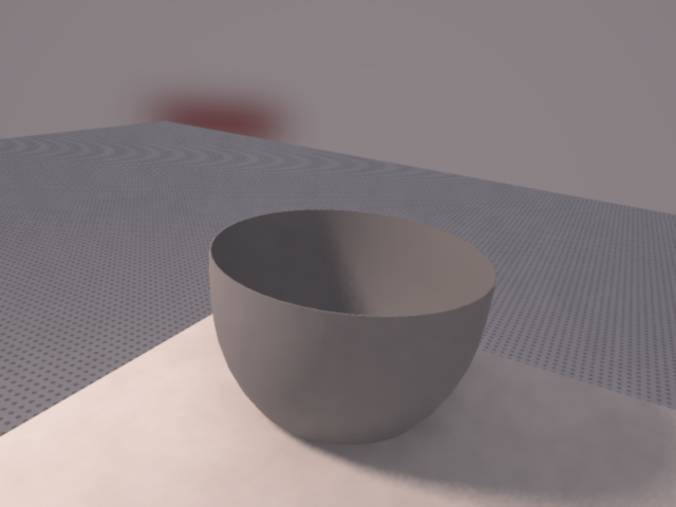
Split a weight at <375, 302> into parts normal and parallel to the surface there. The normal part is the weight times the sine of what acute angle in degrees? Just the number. 22
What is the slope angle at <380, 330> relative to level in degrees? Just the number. 90
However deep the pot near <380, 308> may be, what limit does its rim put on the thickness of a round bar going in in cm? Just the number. 25.4
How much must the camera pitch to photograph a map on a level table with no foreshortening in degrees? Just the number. 69
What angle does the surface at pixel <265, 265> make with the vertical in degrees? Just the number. 7
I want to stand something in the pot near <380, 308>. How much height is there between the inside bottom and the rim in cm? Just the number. 14.0
